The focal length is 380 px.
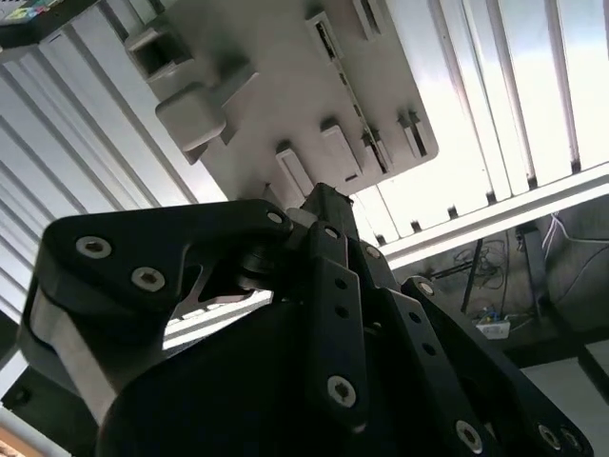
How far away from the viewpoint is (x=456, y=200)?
385mm

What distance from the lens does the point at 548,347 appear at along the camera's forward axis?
5.383 ft

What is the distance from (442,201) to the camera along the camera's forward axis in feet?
1.268

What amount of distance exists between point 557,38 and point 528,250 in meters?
1.216

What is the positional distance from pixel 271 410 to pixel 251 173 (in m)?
0.319

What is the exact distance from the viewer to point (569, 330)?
1576 millimetres

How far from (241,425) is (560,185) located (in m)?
0.412

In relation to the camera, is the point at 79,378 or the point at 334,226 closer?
the point at 79,378

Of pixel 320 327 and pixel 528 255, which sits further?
pixel 528 255

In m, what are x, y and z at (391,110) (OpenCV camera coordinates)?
(0.078, -0.101, 0.332)

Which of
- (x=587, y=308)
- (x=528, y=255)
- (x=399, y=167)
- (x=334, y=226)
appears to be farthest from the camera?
(x=587, y=308)

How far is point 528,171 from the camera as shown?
1.211ft

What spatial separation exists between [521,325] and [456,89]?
5.135ft

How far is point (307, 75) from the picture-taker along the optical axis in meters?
0.319

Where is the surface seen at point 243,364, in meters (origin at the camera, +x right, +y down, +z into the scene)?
(-0.011, 0.026, 0.071)

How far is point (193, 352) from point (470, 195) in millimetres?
369

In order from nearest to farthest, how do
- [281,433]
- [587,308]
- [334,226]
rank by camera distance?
[281,433] < [334,226] < [587,308]

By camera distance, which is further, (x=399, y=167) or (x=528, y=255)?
(x=528, y=255)

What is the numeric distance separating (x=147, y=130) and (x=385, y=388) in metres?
0.349

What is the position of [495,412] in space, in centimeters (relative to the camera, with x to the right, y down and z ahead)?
(4.7, 4.5, 9.1)

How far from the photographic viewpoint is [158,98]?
0.337 metres

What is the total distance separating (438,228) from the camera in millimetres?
403

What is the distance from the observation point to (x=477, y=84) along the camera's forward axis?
0.324m
